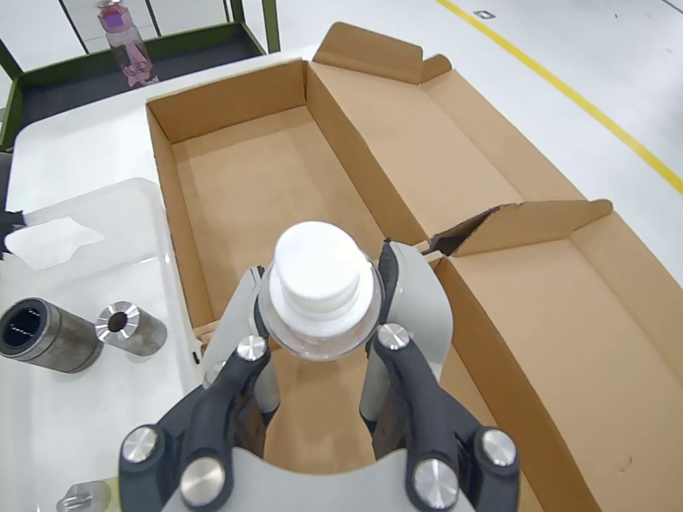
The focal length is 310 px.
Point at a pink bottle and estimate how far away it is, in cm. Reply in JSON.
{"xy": [124, 43], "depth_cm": 67.3}
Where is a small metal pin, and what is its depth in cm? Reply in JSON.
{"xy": [82, 500], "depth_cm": 20.4}
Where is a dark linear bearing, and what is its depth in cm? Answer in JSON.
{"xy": [46, 331], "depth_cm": 23.8}
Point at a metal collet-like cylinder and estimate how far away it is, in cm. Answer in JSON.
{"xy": [129, 328], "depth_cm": 25.9}
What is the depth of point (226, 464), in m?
0.059
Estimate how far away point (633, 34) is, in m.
1.911
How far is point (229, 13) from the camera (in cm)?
159.1
